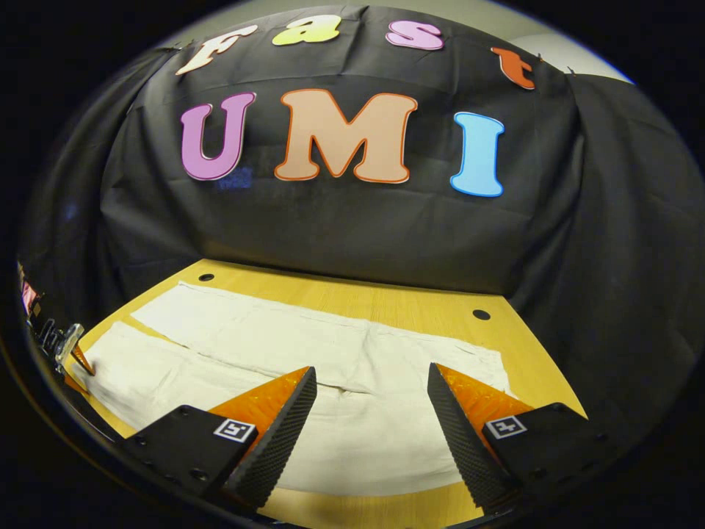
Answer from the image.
Is distance camera to the surface at (322, 281) smaller than 20 inches? -> no
Can you tell how far the surface at (344, 262) is from the camera in inches? Answer in a sentence. -> From the lens, the surface at (344, 262) is about 24.7 inches away.
Please compute the straight-line distance between the surface at (457, 184) and the surface at (356, 391). Measure in inches. Answer in a sentence. -> The segment joining the surface at (457, 184) and the surface at (356, 391) has a length of 21.9 inches.
